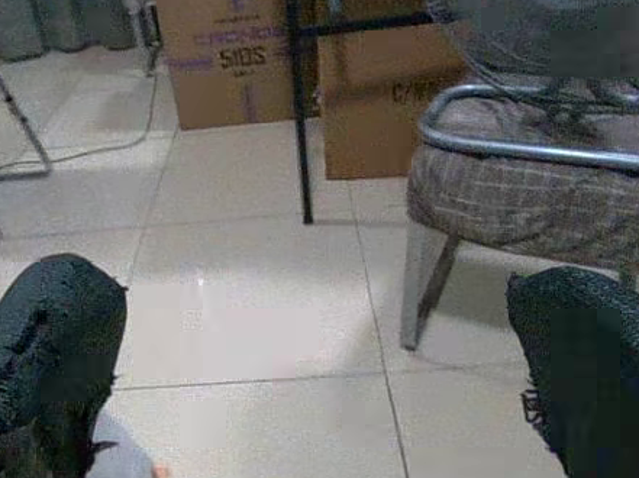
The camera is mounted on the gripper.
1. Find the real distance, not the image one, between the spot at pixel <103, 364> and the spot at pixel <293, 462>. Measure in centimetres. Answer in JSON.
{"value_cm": 92.9}
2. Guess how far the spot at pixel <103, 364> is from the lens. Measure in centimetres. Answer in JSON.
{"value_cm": 8.5}
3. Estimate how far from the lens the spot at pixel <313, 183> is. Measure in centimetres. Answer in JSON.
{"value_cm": 162.2}
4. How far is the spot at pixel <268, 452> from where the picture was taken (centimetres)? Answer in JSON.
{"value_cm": 96.6}
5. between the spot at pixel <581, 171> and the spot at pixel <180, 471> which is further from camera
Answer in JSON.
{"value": "spot at pixel <180, 471>"}
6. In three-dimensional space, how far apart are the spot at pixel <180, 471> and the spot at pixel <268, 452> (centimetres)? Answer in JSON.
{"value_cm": 14.6}
